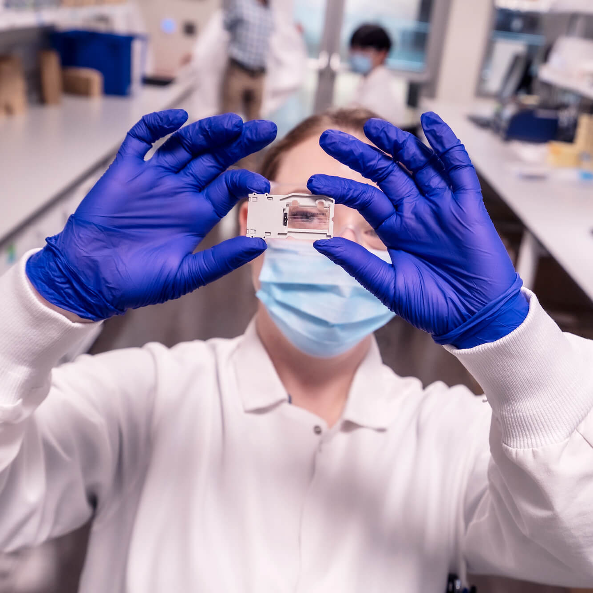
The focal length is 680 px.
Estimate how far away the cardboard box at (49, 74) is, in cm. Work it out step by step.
Edge pixels: (48, 49), (52, 105)
Physical size ≈ 31.2 cm
Apparent size = sqrt((52 - 48)^2 + (105 - 49)^2) = 56 px
Depth = focal length * physical size / apparent size = 680 * 31.2 / 56 = 378.9 cm
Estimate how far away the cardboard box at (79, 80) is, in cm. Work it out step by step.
Edge pixels: (62, 81), (103, 81)
Physical size ≈ 24.7 cm
Apparent size = 103 - 62 = 41 px
Depth = focal length * physical size / apparent size = 680 * 24.7 / 41 = 409.7 cm
